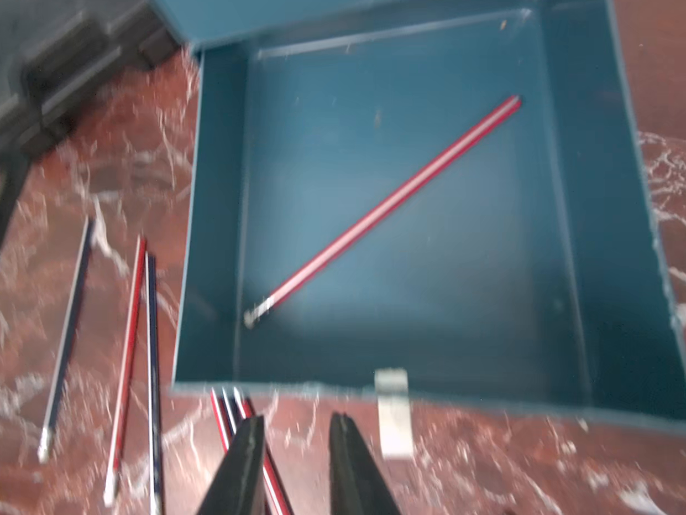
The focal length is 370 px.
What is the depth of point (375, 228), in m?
0.210
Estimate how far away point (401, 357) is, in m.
0.192
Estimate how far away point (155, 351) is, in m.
0.302
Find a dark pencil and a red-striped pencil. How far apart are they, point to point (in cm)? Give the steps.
Dark pencil: at (87, 231), depth: about 35.8 cm
Red-striped pencil: at (511, 104), depth: about 20.3 cm
Difference across the image: about 32.3 cm
Depth difference = 35.8 - 20.3 = 15.5 cm
Total distance = sqrt(difference across the image^2 + depth difference^2) = sqrt(32.3^2 + 15.5^2) = 35.8 cm
